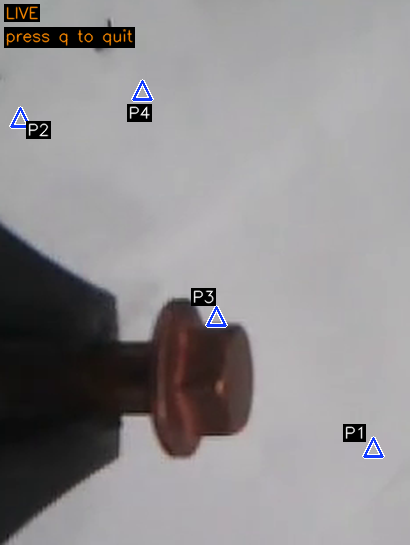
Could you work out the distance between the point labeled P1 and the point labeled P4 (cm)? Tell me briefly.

Roughly 30.7 centimeters.

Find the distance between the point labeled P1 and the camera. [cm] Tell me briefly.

Estimated at 57.3 centimeters.

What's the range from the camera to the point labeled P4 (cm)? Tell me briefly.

Somewhere near 38.1 centimeters.

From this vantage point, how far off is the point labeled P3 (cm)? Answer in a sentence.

It's roughly 45.2 centimeters from the lens.

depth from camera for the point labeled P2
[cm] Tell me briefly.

Approximately 35.7 centimeters.

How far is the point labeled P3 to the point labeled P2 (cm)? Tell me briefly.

Around 14.8 centimeters, point to point.

